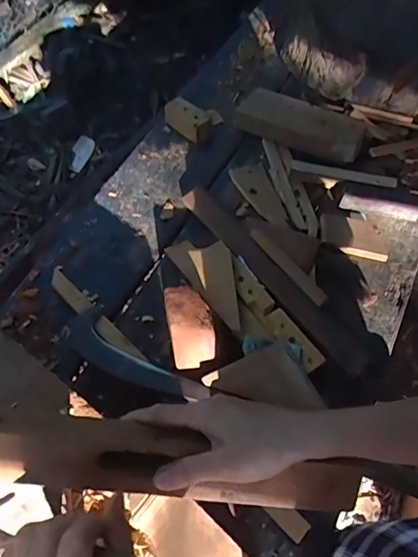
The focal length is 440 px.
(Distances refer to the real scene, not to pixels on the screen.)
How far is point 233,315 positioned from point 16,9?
2.305m

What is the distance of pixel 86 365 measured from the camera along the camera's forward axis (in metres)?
0.708

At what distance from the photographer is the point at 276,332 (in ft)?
2.446

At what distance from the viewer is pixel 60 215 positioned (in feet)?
3.107

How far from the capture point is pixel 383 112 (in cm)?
101.6

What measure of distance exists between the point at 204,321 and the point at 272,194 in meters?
0.365

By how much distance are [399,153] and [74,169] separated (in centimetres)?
122.6

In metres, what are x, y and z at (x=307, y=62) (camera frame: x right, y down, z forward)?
(0.245, -0.535, 1.090)

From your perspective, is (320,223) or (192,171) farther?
(192,171)

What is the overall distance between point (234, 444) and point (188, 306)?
0.356 meters

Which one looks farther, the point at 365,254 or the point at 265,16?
the point at 265,16

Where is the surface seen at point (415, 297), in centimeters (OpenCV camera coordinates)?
(66.4, 6.0, 141.8)

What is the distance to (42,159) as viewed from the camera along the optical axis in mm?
1739

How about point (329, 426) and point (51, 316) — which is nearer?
point (329, 426)

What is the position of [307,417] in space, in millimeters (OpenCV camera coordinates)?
(82, 115, 366)

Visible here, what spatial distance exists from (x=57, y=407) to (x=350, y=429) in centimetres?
34.9

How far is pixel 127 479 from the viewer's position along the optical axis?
0.368 meters

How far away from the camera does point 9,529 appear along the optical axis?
38.7 centimetres

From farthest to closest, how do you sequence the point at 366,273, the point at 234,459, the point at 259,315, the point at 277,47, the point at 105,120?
the point at 105,120, the point at 277,47, the point at 366,273, the point at 259,315, the point at 234,459

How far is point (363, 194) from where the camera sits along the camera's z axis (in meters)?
0.899

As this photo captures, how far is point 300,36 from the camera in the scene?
1.065m

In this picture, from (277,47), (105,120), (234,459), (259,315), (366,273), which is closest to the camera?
(234,459)

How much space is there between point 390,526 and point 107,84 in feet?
5.588
